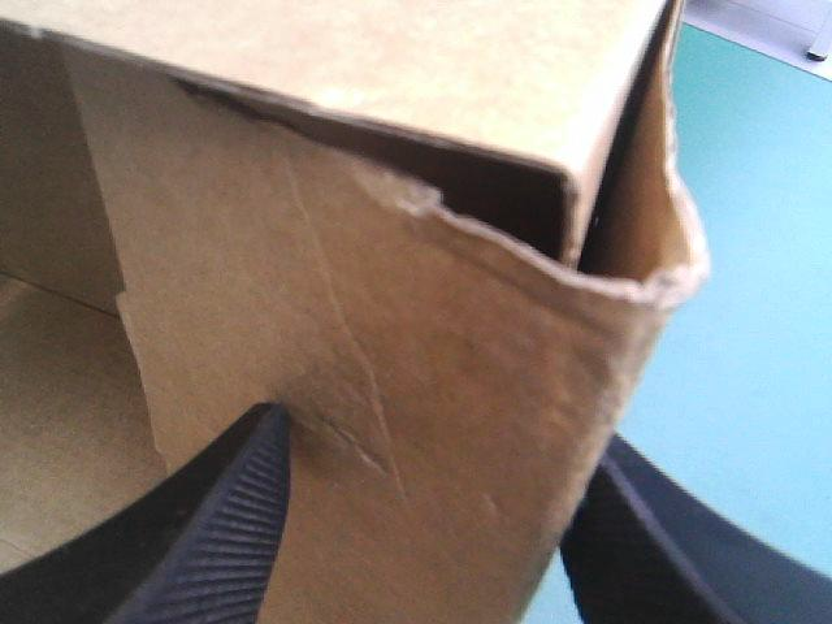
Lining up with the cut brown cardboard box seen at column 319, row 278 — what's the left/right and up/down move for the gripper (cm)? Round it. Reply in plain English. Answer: The move is 2 centimeters left and 4 centimeters up.
